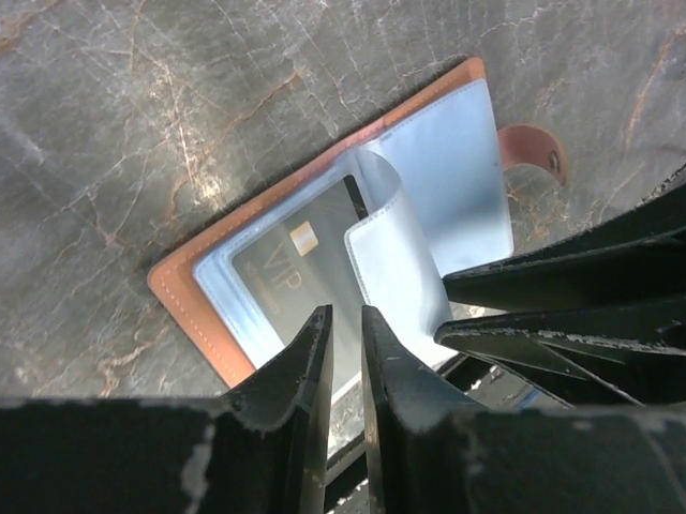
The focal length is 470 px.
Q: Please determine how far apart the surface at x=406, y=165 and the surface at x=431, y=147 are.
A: 1.3 centimetres
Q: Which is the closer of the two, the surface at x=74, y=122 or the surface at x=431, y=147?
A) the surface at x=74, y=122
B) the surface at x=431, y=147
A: A
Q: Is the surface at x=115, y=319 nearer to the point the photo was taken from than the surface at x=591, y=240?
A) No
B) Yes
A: B
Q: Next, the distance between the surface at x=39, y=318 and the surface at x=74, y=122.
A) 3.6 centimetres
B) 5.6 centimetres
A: B
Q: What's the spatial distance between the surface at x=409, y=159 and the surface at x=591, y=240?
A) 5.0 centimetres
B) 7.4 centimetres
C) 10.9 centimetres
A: B
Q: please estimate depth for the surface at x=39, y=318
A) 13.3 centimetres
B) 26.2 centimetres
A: A
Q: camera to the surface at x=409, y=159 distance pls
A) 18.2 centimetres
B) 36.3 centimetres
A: A
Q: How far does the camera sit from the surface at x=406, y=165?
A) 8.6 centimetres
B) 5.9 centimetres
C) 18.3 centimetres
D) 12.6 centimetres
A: C
